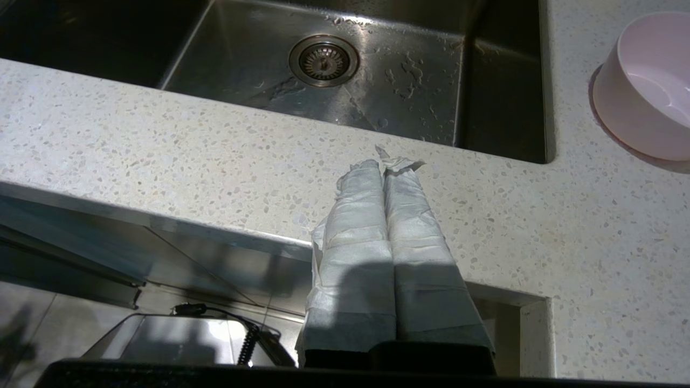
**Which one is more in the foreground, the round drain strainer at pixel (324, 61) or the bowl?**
the bowl

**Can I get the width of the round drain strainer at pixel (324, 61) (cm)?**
approx. 11.8 centimeters

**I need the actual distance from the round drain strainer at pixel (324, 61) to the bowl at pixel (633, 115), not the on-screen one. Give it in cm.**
approx. 46.6 centimeters

